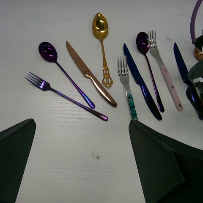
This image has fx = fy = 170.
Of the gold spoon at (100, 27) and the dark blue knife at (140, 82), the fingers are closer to the dark blue knife.
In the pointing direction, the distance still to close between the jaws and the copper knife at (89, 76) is 224 mm.
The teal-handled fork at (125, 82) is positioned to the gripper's right.
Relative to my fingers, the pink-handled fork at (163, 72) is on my right.
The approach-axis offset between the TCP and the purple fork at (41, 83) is 202 mm.
